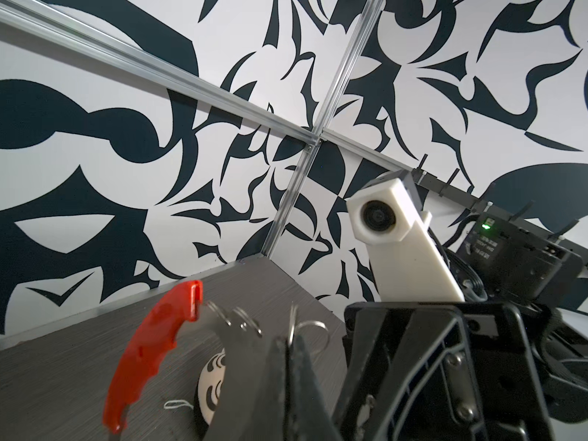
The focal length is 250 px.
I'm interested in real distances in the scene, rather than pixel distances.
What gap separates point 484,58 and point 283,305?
0.776 meters

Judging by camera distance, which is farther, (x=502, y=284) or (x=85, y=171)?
(x=85, y=171)

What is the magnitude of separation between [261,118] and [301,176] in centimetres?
32.1

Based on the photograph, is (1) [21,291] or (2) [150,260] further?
(2) [150,260]

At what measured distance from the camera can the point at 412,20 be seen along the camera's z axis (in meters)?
0.665

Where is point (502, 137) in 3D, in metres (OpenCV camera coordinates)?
(0.498, -0.186, 0.601)

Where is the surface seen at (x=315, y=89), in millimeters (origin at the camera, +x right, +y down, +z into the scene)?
(61, -354, 701)

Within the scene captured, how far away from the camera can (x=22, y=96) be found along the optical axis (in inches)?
10.42

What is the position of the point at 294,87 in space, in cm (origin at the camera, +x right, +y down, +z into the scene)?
(0.2, -32.2, 62.6)

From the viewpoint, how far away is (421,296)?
15.6cm

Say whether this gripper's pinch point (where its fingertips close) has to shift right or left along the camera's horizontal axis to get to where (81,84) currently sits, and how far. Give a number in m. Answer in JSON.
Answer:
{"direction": "left", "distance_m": 0.267}

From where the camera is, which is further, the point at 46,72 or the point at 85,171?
the point at 85,171

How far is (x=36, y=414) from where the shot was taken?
0.303 metres

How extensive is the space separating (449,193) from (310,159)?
40.9cm

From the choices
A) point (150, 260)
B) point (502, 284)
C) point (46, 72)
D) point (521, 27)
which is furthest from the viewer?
point (521, 27)

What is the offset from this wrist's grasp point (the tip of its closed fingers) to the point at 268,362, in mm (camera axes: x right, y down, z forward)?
(-4, -6, -17)

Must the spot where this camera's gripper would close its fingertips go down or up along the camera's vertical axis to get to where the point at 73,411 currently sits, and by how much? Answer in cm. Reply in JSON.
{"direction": "down", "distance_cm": 18.5}

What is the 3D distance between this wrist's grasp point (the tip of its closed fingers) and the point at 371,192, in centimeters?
9.7

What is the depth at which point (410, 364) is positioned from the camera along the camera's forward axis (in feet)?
0.368

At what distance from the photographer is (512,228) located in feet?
0.588

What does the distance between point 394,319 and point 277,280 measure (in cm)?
66.0

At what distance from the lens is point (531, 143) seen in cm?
57.7

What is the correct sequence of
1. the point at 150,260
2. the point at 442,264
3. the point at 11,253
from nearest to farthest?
the point at 442,264 → the point at 11,253 → the point at 150,260

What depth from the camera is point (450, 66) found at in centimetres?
63.6

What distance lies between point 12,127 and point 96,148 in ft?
0.278

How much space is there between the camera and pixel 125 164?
0.390m

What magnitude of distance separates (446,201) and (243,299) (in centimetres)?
58.8
